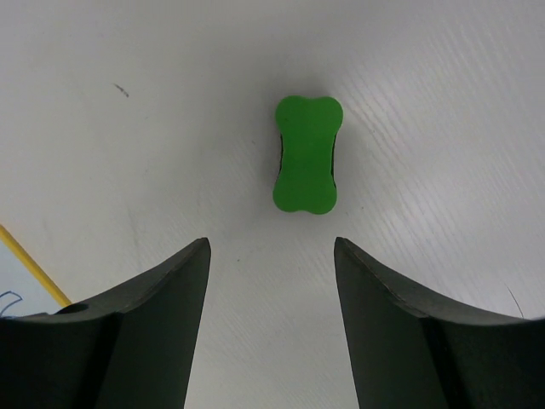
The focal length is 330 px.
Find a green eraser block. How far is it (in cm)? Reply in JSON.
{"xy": [309, 123], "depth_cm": 19.8}
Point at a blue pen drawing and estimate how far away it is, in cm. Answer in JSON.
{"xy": [6, 296], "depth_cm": 28.7}
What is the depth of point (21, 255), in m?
0.27
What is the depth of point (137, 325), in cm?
7.4
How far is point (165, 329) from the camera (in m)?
0.09
